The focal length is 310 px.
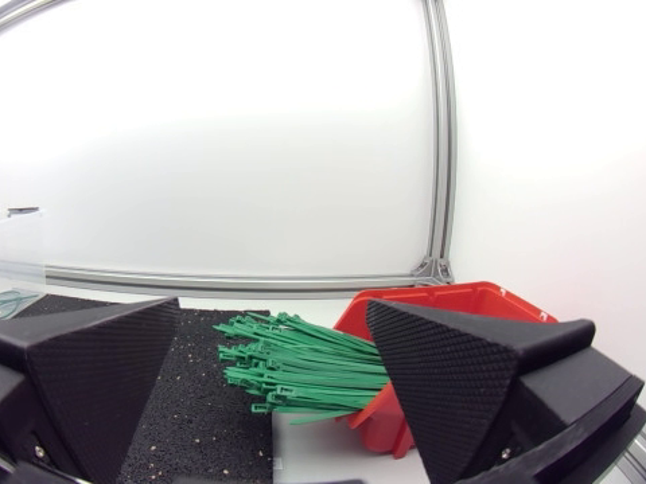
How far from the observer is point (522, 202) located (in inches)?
16.63

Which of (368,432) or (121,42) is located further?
(121,42)

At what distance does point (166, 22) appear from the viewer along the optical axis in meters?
0.476

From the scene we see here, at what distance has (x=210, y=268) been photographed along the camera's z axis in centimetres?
61.6

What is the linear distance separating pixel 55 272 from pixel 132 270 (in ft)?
0.702

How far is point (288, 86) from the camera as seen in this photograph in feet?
1.842

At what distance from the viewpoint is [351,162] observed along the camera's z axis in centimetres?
61.7

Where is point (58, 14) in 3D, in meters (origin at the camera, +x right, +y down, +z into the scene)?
(-0.661, -0.602, 0.390)

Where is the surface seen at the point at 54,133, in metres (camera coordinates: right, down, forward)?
(-0.621, -0.253, 0.477)

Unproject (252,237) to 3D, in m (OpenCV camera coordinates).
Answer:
(-0.145, -0.009, 0.617)

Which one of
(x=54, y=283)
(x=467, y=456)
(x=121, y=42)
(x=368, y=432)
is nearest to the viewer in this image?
(x=467, y=456)

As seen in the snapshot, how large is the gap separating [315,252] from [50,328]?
0.608 m

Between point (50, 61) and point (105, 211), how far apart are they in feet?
1.471

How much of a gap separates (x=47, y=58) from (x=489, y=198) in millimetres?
1062

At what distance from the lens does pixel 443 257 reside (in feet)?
2.149

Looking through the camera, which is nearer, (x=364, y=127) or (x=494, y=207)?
(x=494, y=207)

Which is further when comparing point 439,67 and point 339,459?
point 439,67

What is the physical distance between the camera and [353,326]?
1.104 feet

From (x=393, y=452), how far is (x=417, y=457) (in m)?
0.028

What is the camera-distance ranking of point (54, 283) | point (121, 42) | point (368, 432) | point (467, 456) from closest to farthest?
point (467, 456), point (368, 432), point (121, 42), point (54, 283)

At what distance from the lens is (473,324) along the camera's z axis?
0.206 feet

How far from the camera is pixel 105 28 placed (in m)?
0.444

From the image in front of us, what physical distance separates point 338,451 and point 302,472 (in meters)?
0.044
